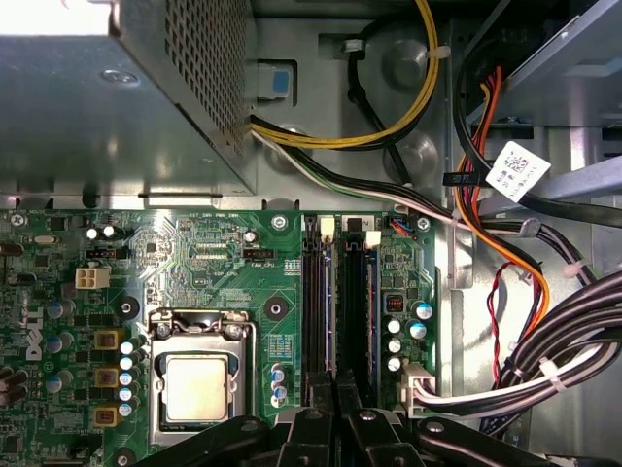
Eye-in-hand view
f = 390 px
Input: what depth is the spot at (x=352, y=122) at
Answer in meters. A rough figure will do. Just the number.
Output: 0.21
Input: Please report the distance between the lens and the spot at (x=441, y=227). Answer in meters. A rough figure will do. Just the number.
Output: 0.20
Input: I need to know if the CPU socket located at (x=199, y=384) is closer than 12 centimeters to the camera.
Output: no
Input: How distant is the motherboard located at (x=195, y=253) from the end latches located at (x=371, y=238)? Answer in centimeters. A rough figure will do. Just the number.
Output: 9
